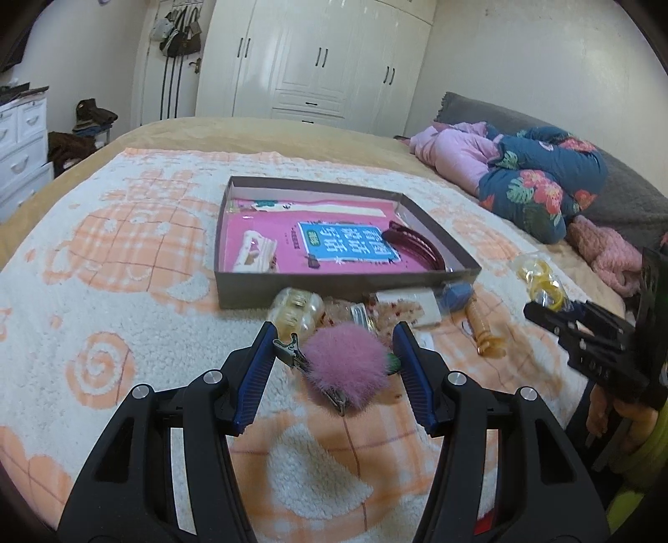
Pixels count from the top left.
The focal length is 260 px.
Prompt: What's the z-distance of the pink pom-pom clip at (346, 367) from the camera in cm? Round it. Digits only.
Response: 9

Prompt: What's the z-distance of the shallow brown box at (334, 288) from the camera in cm? Round it. Digits only.
Response: 22

Prompt: What's the z-distance of the amber clip at (486, 329) from the camera in cm? Round it. Digits only.
Response: 23

Prompt: What's the z-distance of the dark red hair comb at (418, 244) from the camera in cm? Round it. Digits only.
Response: 33

Prompt: What's the z-distance of the white clip at (254, 253) from the camera in cm? Round it. Digits only.
Response: 23

Prompt: What's the z-distance of the spot at pixel (444, 253) from the camera in cm? Round it. Digits only.
Response: 35

Prompt: The spot at pixel (287, 201) closer than the spot at pixel (380, 448)?
Response: No

Prompt: Report the depth value at the spot at pixel (129, 357). Report lengths in cm. Round it. Digits only.
Response: 13

